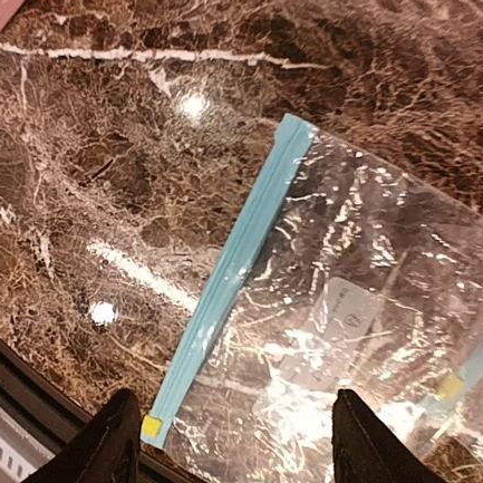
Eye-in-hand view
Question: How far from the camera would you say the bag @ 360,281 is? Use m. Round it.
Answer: 0.17

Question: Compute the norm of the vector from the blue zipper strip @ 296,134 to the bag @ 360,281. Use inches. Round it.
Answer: 3

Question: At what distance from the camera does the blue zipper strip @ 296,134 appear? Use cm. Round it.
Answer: 18

